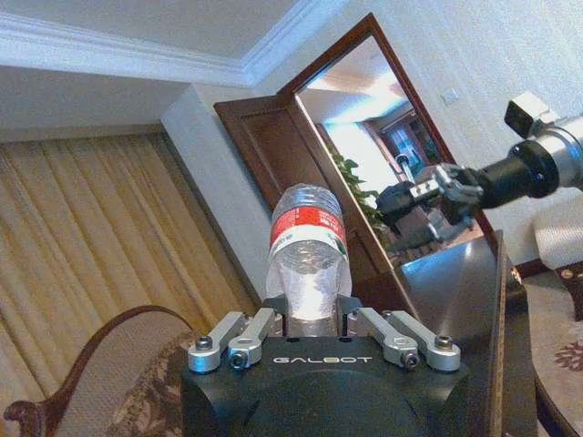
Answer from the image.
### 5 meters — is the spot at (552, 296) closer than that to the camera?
yes

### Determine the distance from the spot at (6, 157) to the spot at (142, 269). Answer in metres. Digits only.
1.05

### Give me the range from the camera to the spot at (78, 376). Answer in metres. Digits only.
1.50

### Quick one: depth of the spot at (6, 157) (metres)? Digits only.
2.17

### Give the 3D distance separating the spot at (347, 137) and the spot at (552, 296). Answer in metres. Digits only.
1.78

